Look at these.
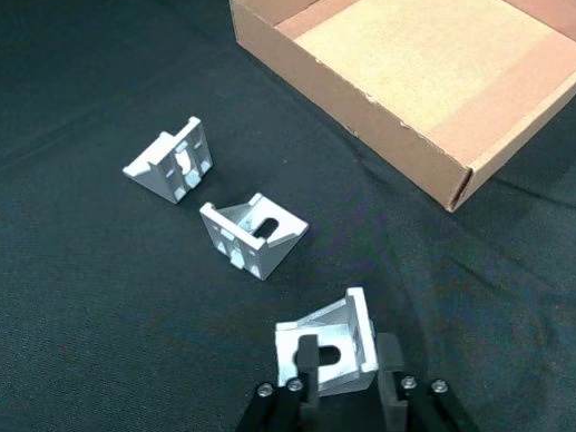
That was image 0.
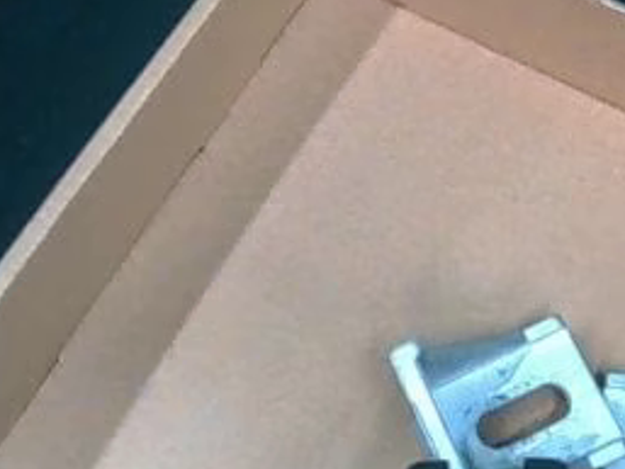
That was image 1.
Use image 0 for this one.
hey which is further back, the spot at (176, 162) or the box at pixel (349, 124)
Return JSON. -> {"result": "box at pixel (349, 124)"}
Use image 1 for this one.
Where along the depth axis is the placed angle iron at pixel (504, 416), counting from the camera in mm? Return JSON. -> {"result_mm": 224}
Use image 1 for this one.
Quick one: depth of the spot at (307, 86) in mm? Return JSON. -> {"result_mm": 261}
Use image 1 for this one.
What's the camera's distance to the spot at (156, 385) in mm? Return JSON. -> {"result_mm": 235}
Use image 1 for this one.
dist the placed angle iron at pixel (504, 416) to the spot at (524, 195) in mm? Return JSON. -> {"result_mm": 58}
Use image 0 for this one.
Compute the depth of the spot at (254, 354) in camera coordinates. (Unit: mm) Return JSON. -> {"result_mm": 213}
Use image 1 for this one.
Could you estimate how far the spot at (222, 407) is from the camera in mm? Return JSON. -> {"result_mm": 232}
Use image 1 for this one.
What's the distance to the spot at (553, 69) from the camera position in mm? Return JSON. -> {"result_mm": 254}
